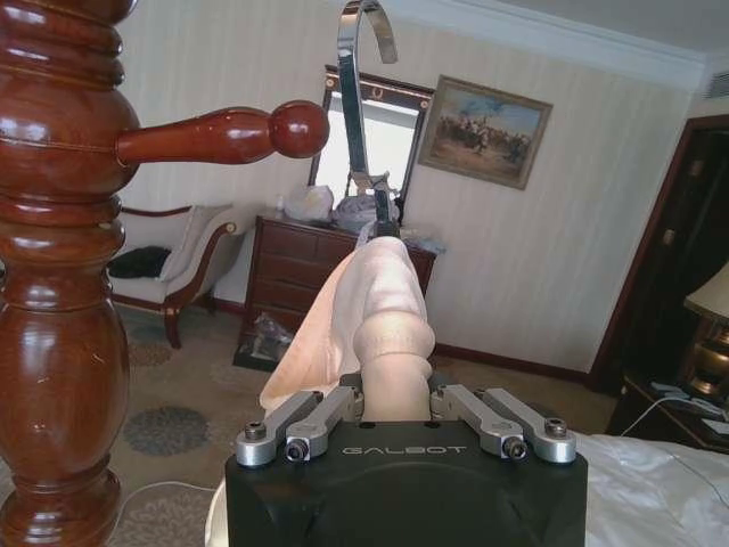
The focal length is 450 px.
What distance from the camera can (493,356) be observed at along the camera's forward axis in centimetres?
364.2

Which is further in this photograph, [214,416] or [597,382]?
[597,382]

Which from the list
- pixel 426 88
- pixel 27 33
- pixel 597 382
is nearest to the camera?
pixel 27 33

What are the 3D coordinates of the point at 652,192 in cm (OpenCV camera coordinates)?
(211.6, -65.3, 330.6)

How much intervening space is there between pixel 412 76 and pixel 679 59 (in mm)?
1841

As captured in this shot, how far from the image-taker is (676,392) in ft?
7.200

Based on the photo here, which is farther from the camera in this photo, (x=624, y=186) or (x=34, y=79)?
(x=624, y=186)

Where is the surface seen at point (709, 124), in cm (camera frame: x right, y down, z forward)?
(225.2, -102.3, 293.1)

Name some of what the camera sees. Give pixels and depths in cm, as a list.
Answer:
- dark-red turned-wood stand [57, 275]: 25.8 cm

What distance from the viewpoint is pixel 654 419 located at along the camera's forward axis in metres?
2.093

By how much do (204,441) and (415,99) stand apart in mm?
2482

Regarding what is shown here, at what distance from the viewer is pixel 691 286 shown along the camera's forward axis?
3.145 m

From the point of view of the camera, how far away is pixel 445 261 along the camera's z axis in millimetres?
3439

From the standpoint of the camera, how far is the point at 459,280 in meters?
3.483

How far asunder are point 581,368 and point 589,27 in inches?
99.85

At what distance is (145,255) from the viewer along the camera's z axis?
2847 millimetres

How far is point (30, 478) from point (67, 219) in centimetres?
17.9

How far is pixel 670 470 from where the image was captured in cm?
144.5
